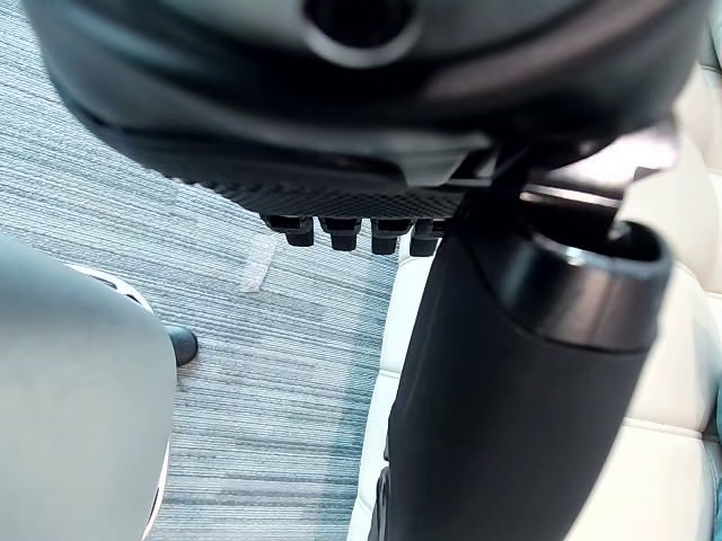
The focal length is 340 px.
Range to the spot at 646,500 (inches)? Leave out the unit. 12
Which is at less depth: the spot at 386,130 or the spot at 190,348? spot at 386,130
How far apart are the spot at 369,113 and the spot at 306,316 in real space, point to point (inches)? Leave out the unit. 23
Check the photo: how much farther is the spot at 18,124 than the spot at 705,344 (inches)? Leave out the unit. 4
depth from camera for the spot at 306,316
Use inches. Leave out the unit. 24
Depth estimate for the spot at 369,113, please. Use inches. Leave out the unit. 2
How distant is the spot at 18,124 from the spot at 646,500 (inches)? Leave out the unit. 35
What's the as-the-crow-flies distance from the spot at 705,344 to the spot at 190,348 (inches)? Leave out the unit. 26
